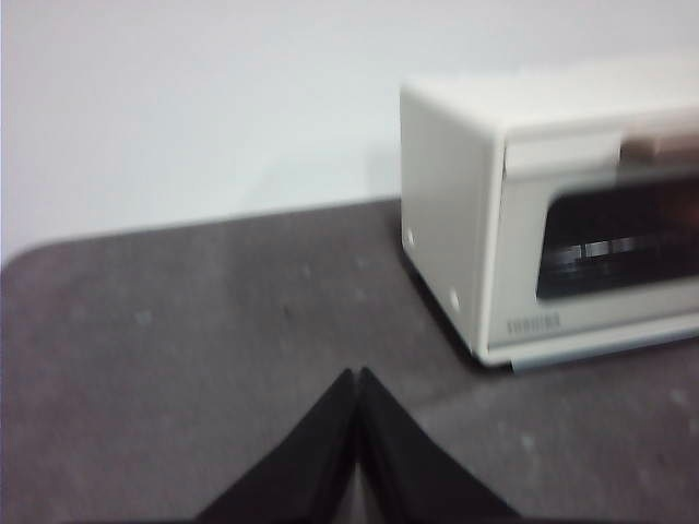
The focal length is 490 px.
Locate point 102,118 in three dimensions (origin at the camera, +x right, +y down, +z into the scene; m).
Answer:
(-0.323, -0.182, 0.630)

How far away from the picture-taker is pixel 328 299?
20.12 inches

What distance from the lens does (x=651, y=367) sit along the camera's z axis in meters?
0.390

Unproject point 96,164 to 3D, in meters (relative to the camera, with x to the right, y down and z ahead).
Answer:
(-0.342, -0.129, 0.654)

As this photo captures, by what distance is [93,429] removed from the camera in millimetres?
370

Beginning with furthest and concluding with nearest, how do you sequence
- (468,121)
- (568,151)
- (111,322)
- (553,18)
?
(553,18) > (111,322) > (468,121) > (568,151)

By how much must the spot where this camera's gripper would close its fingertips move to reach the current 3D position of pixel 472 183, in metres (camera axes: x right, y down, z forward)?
(0.073, -0.081, 0.197)

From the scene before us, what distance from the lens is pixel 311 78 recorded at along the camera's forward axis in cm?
66.1

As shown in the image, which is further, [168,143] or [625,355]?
[168,143]

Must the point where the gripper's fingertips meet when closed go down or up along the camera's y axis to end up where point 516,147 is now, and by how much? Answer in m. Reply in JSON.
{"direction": "up", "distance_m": 0.096}

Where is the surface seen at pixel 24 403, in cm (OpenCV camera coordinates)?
(-26.8, 11.3, 40.0)

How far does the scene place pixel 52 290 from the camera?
22.18 inches

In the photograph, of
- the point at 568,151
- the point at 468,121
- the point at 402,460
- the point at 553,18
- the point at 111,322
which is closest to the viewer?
the point at 402,460

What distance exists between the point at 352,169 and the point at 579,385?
1.510 ft

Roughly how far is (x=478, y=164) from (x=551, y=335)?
149mm

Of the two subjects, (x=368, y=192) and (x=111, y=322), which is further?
(x=368, y=192)

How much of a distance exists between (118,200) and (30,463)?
0.417 m

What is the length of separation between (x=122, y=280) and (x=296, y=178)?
273 millimetres

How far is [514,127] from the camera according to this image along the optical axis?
0.284 m

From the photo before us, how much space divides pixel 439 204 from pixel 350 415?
1.012ft

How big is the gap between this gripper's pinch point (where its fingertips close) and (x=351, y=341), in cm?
32.5

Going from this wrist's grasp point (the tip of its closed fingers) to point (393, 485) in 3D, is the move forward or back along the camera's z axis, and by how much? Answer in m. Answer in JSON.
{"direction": "back", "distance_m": 0.051}

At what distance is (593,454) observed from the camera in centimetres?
32.3

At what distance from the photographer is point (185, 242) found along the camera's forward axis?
0.659m

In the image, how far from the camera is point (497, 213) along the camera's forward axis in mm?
308

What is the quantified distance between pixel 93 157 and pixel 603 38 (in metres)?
0.727

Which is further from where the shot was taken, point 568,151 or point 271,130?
point 271,130
